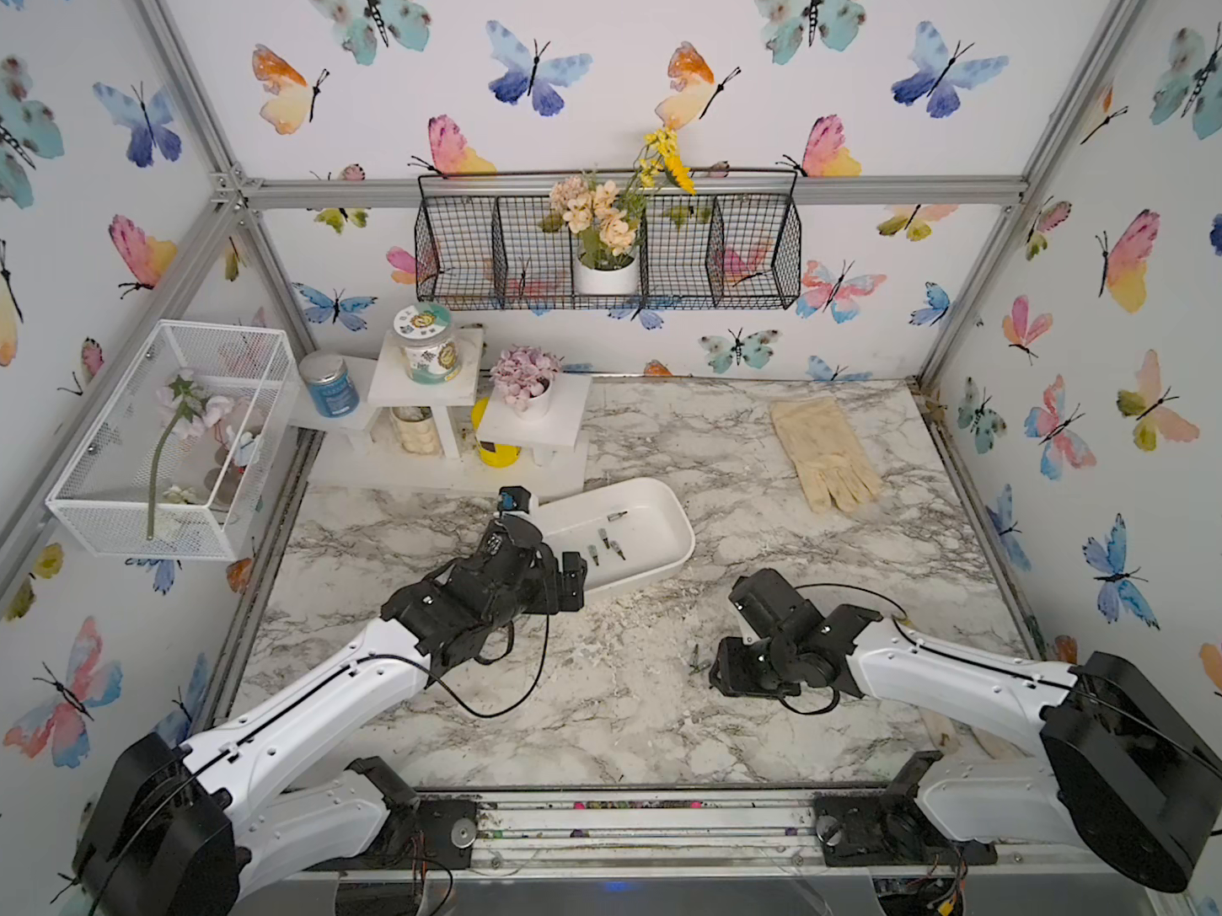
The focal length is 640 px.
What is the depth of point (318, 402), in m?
0.939
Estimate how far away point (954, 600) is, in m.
0.945
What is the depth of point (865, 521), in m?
1.037
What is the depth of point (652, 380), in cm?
125.3
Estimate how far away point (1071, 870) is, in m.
0.743
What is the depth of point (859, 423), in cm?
116.4
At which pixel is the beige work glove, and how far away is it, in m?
(816, 432), 1.154 m
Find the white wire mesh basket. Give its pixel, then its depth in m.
(190, 445), 0.759 m
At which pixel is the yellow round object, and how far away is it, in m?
(497, 456), 1.056 m
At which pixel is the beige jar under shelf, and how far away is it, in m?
(415, 425), 1.049 m
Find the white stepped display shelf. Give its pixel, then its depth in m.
(406, 437), 1.071 m
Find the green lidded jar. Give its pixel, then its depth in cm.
(430, 356), 86.6 cm
